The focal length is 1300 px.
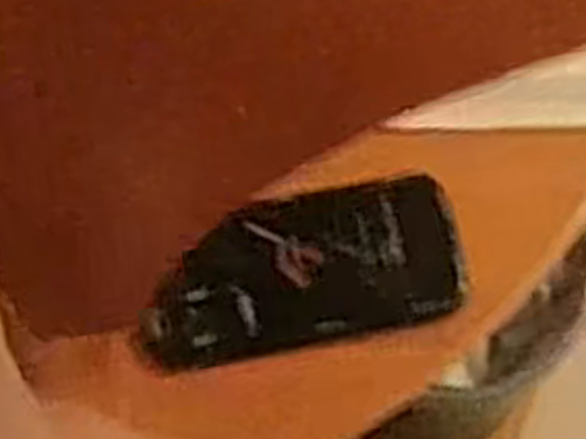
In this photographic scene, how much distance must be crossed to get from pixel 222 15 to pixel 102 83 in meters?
0.080

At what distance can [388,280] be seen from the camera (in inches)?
26.01

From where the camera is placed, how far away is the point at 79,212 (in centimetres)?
73.8

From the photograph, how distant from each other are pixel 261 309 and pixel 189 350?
41mm

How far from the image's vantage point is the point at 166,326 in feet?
2.130

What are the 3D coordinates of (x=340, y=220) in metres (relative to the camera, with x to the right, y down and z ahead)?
(0.025, 0.001, 0.663)

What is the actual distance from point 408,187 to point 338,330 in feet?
0.268

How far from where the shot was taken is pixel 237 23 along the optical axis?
0.757 metres

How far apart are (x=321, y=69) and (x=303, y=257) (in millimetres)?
168

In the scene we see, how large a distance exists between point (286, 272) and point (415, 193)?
0.078 metres

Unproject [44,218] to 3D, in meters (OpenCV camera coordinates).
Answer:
(-0.136, -0.001, 0.727)

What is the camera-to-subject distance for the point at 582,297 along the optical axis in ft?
3.501

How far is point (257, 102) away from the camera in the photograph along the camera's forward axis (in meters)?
0.776

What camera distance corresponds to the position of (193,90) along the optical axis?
75.8 cm

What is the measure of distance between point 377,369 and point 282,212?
9.4 cm

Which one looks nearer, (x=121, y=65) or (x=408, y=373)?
(x=408, y=373)

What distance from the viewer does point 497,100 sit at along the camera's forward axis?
0.717 meters

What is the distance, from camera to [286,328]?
0.653 metres

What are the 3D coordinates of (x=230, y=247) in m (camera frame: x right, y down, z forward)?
(-0.031, 0.014, 0.657)

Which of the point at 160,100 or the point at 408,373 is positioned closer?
the point at 408,373
